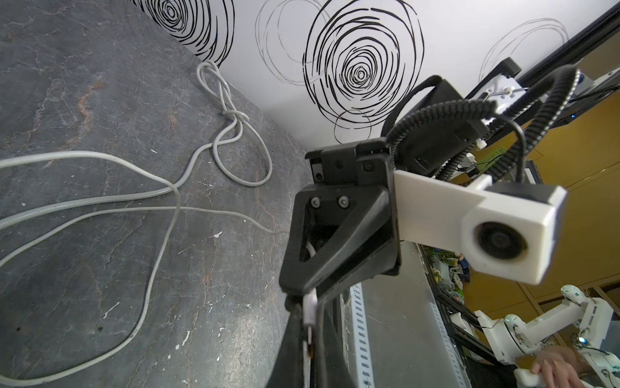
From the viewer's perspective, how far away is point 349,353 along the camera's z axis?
35.6 centimetres

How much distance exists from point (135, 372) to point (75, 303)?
0.078 m

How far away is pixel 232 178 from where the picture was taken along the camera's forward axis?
0.393m

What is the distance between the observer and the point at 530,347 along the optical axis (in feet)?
2.143

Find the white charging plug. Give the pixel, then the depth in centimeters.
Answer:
[310,307], 9.3 centimeters

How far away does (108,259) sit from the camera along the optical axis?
22.1 cm

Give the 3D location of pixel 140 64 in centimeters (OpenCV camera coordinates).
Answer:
(-30.9, -22.6, 39.8)

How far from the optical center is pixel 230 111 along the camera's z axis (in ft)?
1.503

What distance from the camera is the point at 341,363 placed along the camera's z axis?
0.208 feet

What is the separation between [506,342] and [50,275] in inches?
41.86

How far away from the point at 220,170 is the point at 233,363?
0.270 m

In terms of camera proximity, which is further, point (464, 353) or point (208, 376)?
point (464, 353)

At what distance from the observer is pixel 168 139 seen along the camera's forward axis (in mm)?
351

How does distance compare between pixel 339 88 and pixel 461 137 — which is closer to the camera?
pixel 461 137

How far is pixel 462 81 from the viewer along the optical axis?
0.603 metres

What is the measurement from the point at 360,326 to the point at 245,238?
268mm

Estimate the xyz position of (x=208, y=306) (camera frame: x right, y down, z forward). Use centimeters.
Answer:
(-11.9, 12.4, 25.9)

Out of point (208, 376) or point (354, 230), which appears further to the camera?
point (208, 376)
